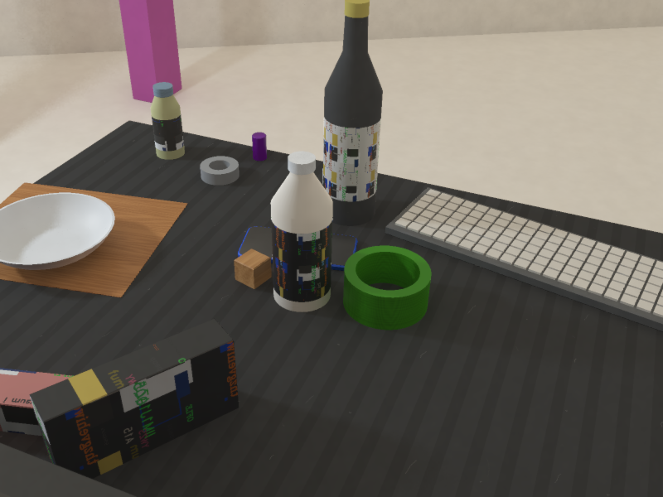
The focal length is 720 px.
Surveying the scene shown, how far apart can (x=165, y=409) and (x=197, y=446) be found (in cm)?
5.2

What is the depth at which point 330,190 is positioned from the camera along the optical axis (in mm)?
993

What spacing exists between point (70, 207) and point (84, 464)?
0.455m

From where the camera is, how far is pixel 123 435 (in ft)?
2.140

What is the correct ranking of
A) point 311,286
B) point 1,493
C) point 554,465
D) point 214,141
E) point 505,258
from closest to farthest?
point 1,493 → point 554,465 → point 311,286 → point 505,258 → point 214,141

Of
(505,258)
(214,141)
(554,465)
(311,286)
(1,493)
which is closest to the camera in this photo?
(1,493)

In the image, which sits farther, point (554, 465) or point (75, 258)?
point (75, 258)

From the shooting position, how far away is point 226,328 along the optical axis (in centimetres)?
83.0

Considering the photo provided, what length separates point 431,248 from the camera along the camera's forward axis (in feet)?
3.166

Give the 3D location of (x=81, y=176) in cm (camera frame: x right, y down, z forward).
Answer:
(-38.4, -11.0, 111.0)

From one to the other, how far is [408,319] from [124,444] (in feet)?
1.117

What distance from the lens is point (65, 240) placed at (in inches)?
37.78

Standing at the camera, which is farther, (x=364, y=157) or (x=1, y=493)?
(x=364, y=157)

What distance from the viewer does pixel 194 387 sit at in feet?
2.221

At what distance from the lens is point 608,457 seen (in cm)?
68.9

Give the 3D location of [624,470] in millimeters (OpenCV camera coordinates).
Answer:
(275, 208, 678)

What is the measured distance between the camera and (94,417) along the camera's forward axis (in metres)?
0.621

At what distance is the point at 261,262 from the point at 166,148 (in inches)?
14.45

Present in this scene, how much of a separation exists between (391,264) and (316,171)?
0.995 feet

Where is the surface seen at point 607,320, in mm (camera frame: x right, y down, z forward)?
(328, 85, 856)

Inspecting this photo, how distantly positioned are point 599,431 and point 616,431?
0.053ft

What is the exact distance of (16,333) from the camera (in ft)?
2.675

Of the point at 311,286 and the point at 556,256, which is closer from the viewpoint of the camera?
the point at 311,286
